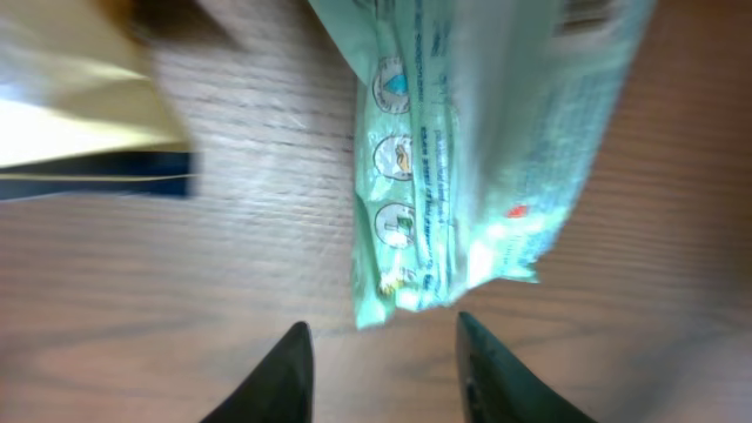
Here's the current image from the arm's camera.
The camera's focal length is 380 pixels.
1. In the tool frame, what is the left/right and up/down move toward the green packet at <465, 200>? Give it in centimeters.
It's 2.5cm right and 3.1cm up in the gripper's frame.
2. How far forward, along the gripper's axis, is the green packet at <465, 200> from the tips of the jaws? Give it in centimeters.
2.2cm.
